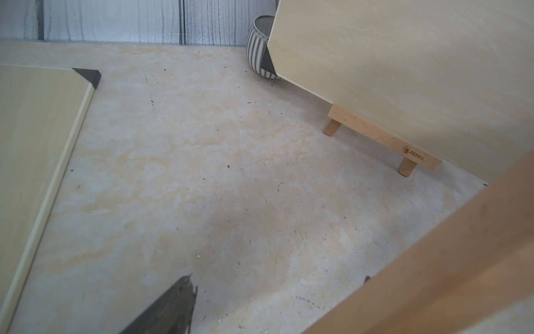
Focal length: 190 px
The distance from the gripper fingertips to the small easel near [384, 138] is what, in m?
About 0.29 metres
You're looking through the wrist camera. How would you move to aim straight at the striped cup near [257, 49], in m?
Left by 0.03 metres, then up by 0.13 metres
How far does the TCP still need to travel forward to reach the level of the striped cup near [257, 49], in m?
About 0.33 metres
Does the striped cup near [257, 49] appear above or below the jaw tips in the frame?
Above
